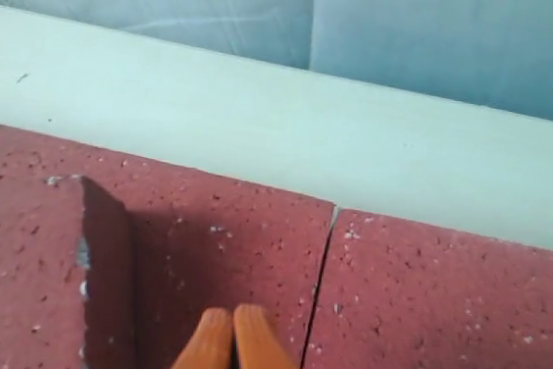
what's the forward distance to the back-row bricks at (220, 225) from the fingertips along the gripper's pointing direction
Approximately 8.2 centimeters
